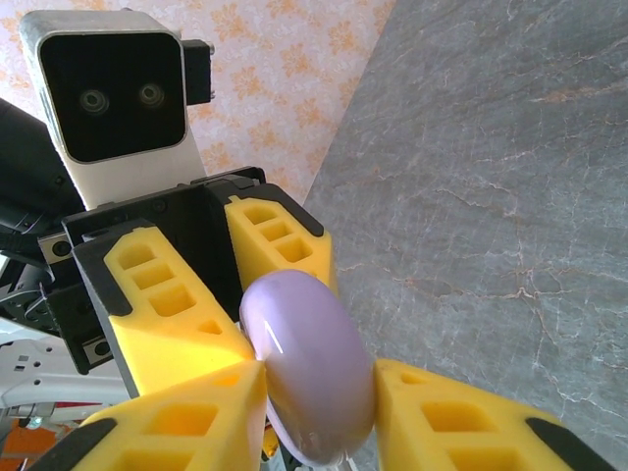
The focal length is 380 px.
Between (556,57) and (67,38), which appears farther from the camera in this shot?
(556,57)

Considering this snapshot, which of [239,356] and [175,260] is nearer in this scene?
[239,356]

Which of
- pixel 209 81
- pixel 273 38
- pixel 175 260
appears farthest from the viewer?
pixel 273 38

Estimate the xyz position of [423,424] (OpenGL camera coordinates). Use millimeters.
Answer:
(17, -31, -62)

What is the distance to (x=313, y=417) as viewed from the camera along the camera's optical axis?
82 millimetres

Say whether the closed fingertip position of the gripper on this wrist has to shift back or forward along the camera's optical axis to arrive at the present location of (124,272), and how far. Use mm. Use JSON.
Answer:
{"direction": "forward", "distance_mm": 18}

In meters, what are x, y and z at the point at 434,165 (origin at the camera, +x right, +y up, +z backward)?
(0.127, 0.073, -0.418)

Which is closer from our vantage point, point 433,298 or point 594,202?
point 594,202

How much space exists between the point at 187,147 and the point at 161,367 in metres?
0.097

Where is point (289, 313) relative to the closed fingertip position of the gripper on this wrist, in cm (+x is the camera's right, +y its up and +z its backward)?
(-0.7, 1.7, 0.7)

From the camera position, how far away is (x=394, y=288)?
1.361ft

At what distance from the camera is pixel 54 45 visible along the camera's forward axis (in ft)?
0.348

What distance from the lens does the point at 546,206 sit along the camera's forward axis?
29.3 cm

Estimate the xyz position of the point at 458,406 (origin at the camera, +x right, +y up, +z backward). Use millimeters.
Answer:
(26, -32, -69)

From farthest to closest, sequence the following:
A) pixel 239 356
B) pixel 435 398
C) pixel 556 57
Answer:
pixel 556 57 > pixel 239 356 > pixel 435 398

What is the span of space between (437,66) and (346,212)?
0.220 m

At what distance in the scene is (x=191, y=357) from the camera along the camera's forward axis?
0.318 ft

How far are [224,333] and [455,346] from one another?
0.916 feet

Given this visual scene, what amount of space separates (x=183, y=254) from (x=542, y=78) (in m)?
0.334

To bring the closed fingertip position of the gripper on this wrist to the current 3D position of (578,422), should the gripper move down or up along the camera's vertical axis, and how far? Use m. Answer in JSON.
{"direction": "down", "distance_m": 0.082}

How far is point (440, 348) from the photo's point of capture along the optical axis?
1.115 ft

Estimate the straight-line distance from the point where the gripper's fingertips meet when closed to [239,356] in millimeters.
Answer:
20

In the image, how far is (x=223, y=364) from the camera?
0.096 meters

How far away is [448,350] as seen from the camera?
33.2 cm

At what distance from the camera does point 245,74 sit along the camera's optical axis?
655 millimetres

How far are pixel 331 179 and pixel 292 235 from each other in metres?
0.500
